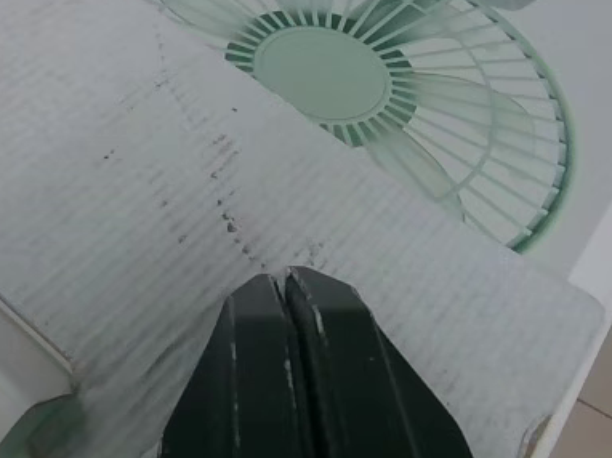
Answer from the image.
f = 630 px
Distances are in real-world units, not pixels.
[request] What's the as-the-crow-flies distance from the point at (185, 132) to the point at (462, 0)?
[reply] I'd say 87 mm.
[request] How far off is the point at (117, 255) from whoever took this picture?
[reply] The depth is 99 mm.
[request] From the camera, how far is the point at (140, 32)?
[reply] That's 130 mm.
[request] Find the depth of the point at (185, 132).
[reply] Its depth is about 117 mm.
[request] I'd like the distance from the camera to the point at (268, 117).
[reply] About 124 mm.
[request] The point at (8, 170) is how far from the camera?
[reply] That's 103 mm.
